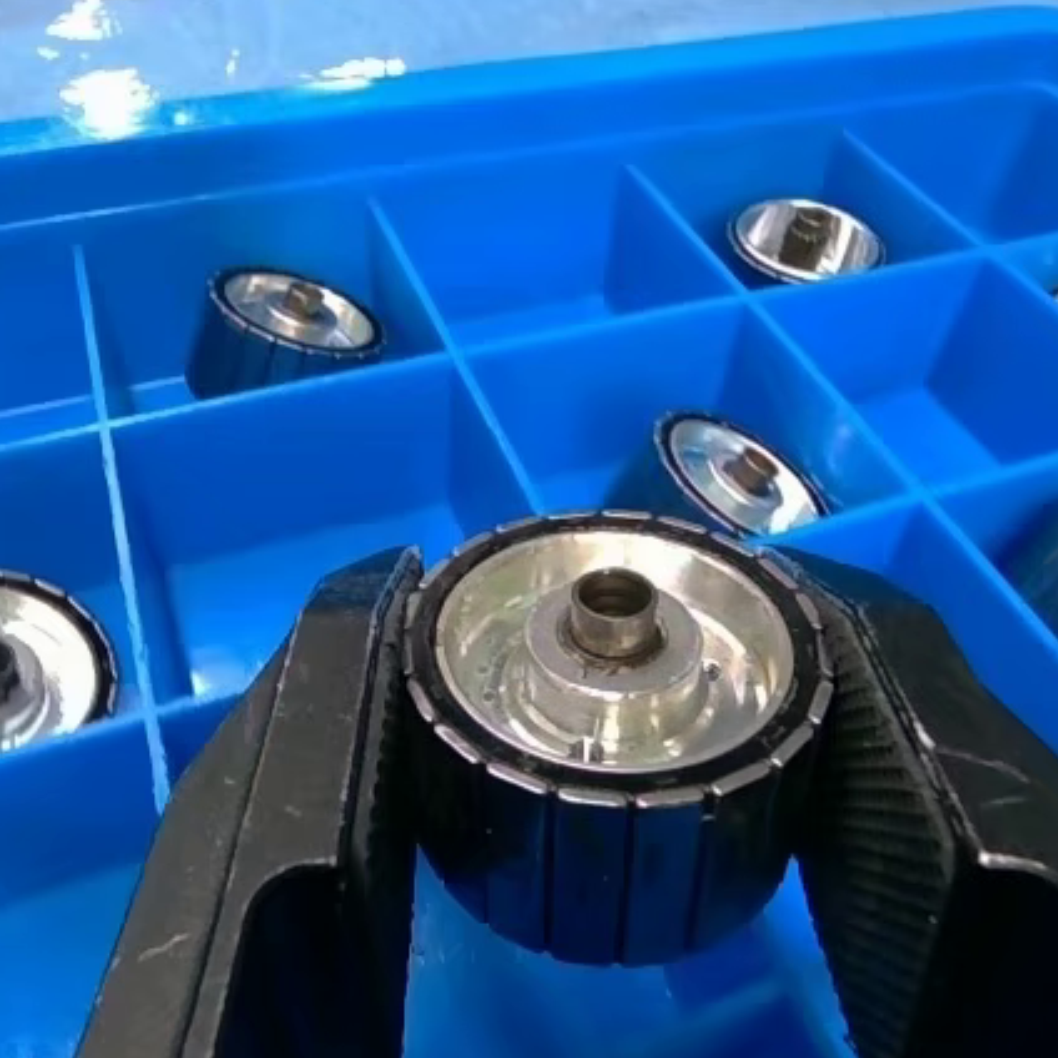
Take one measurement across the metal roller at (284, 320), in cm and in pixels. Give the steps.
Real span ≈ 3.0 cm
Edge pixels: (199, 339), (360, 304)
Span in the image = sqrt((360 - 199)^2 + (339 - 304)^2) = 165 px
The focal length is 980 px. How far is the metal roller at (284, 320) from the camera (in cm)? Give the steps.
Distance from the camera = focal length * real span / span in the image = 980 * 3.0 / 165 = 17.8 cm
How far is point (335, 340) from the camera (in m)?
0.173
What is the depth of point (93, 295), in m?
0.165
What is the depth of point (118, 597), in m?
0.154
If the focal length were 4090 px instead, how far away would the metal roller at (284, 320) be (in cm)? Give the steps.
Distance from the camera = focal length * real span / span in the image = 4090 * 3.0 / 165 = 74.4 cm
